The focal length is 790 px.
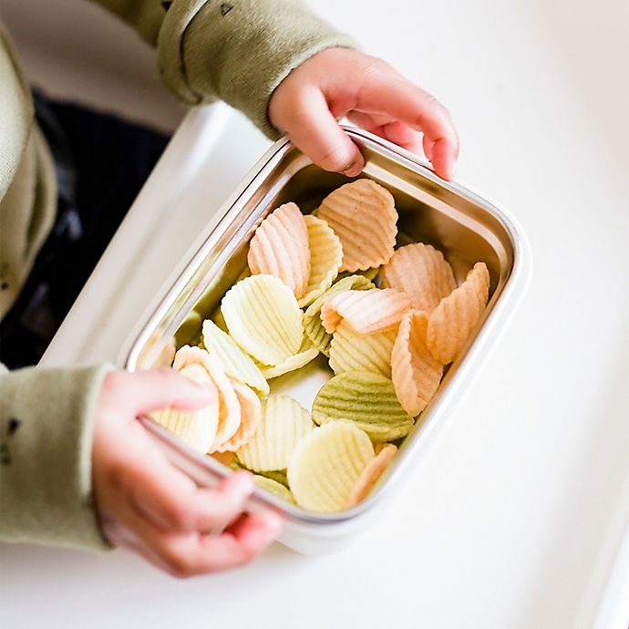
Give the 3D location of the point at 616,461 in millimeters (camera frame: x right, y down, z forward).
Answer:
(185, 90, 486)

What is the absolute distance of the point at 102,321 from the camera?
0.50 meters

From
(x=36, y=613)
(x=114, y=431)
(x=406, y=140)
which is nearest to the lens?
(x=114, y=431)

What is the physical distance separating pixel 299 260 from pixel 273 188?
5cm

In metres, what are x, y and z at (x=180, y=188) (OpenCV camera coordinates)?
(-0.09, -0.09, 0.54)

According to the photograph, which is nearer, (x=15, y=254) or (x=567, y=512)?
(x=567, y=512)

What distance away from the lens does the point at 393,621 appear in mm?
443

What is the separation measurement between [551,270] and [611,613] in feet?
0.73

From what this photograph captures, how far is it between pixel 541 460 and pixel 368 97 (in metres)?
0.25

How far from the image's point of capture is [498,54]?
618 mm

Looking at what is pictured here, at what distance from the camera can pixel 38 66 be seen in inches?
32.5

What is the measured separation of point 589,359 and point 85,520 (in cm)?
33

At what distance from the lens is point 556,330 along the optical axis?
52cm

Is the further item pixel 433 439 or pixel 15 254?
pixel 15 254

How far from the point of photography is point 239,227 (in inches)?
19.0

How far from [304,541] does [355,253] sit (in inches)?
7.5

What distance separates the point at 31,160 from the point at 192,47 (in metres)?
0.20

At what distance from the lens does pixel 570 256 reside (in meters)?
0.55

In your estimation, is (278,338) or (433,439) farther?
(278,338)

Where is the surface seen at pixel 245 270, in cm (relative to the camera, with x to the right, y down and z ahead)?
(-4, -3, 50)

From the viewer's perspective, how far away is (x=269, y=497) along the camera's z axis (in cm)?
38

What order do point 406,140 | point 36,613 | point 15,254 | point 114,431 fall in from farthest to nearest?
point 15,254
point 406,140
point 36,613
point 114,431

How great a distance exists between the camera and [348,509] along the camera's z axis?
1.26 feet
